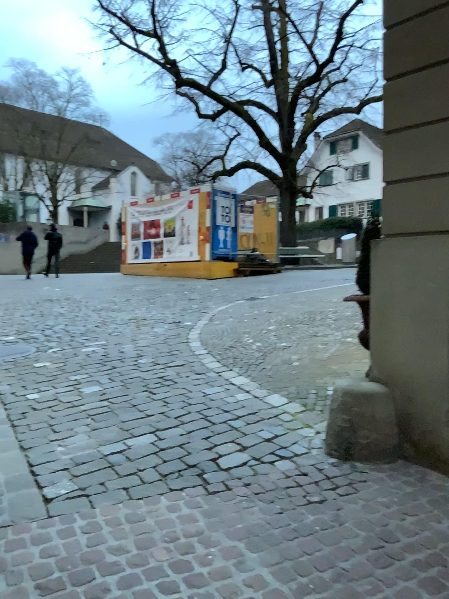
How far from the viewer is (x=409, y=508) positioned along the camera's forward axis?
2.50m

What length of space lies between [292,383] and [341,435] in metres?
1.36

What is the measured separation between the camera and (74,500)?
2.49m

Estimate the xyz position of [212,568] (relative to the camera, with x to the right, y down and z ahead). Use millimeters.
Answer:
(-44, 1122, 2021)

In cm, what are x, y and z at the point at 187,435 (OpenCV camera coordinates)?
(-25, 96, 337)

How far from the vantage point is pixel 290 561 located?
2084mm

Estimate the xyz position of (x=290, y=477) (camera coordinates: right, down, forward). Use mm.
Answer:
(377, 1045, 2816)

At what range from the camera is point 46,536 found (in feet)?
7.17

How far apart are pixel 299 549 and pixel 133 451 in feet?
4.19

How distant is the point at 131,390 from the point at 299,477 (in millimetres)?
1895

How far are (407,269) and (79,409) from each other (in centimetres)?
255

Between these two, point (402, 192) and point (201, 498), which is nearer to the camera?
point (201, 498)

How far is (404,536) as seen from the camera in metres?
2.26

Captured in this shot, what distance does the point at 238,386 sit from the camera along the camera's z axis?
4.48 meters

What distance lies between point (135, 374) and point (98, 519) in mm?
2415

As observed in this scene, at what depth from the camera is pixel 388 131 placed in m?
3.08

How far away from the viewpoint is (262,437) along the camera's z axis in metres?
3.38

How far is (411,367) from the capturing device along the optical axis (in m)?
3.01

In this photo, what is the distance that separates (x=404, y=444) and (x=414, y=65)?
7.51ft
